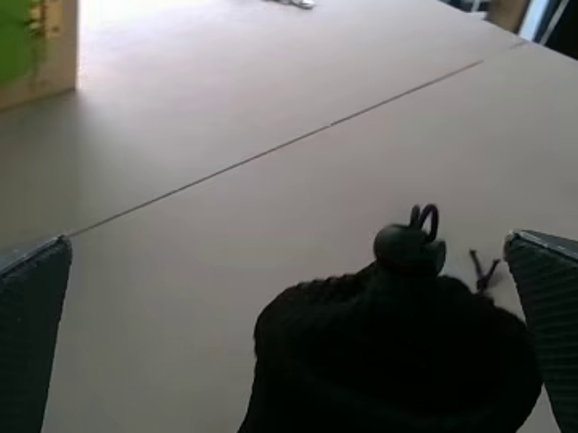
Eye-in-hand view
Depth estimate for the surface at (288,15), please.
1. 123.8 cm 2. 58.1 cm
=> 2. 58.1 cm
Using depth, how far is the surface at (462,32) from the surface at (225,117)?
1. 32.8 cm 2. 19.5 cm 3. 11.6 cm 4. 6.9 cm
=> 1. 32.8 cm
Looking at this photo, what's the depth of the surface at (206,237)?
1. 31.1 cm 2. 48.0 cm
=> 1. 31.1 cm
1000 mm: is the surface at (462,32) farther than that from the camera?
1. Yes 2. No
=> 2. No
